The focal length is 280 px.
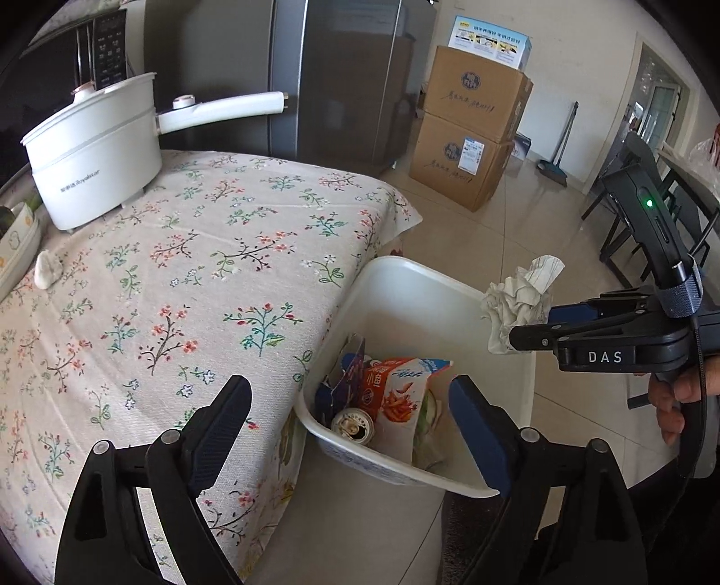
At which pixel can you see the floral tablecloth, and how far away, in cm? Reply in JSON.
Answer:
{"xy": [202, 279], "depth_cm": 21.0}

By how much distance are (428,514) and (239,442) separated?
0.405m

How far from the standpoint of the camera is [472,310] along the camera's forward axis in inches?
12.70

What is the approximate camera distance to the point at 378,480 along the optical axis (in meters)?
0.385

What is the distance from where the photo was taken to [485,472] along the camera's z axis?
2.65 inches

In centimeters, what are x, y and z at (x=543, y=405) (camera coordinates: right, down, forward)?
(45.7, 24.2, 51.0)

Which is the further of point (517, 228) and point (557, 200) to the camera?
point (557, 200)

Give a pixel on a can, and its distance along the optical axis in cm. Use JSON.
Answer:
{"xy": [353, 425], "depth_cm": 28.8}

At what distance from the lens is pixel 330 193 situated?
1.023 ft

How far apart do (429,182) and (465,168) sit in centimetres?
17.8

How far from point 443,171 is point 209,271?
3.423 ft

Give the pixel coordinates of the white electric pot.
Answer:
(94,153)

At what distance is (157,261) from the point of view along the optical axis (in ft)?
0.711

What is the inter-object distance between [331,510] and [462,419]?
390mm

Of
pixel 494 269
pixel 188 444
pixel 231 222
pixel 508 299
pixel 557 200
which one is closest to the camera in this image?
pixel 188 444

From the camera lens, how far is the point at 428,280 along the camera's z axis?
325 millimetres

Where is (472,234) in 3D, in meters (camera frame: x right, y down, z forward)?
(0.426, -0.245, 0.890)

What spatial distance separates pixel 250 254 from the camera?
232 millimetres

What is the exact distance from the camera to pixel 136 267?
20.9 centimetres

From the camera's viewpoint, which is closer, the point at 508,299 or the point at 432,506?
the point at 508,299
